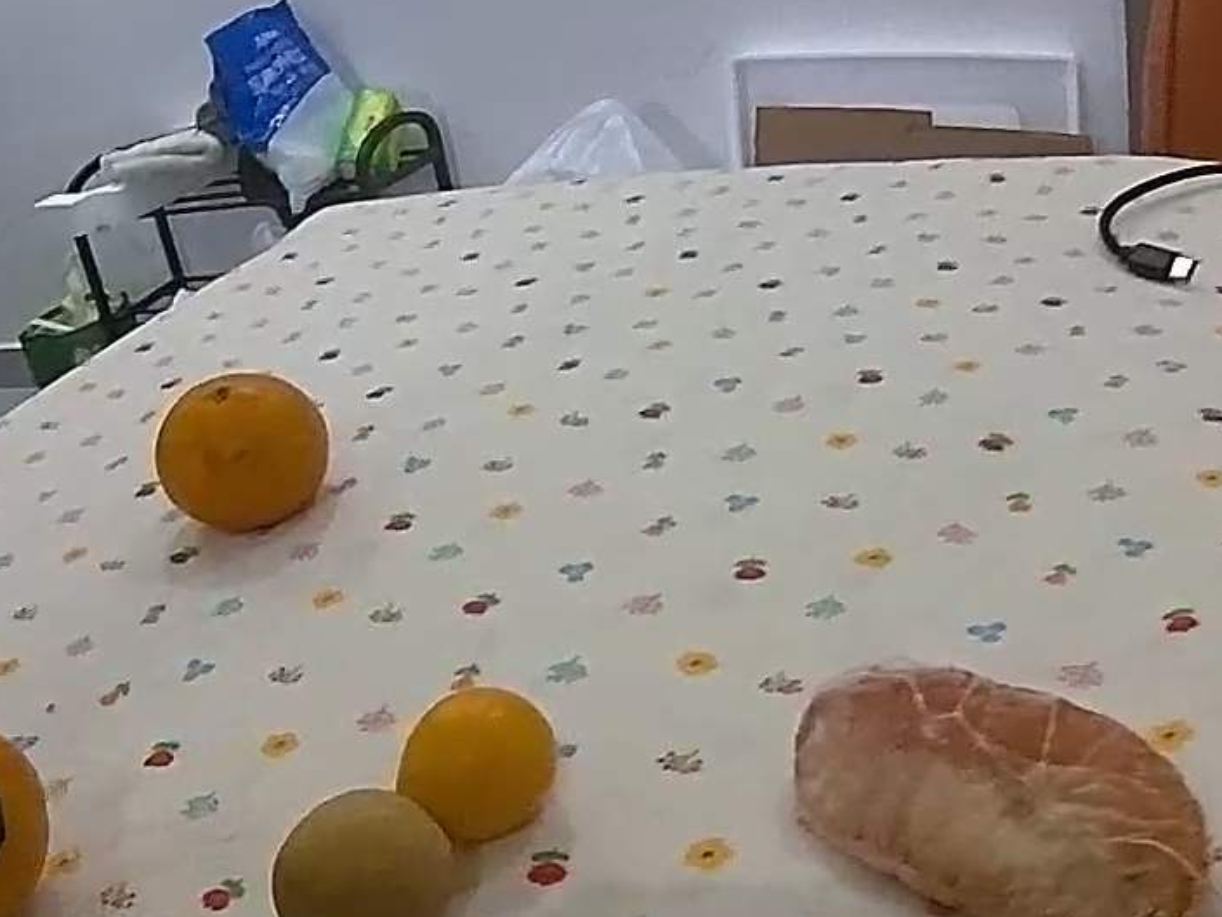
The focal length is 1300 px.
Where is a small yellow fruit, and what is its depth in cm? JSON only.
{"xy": [471, 765], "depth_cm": 20.6}
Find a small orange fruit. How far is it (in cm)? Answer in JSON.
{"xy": [240, 443], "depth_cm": 30.1}
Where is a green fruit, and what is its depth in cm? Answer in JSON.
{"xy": [365, 867], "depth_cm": 18.5}
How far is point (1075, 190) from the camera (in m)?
0.425
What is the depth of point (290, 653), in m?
0.270
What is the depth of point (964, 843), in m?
0.180
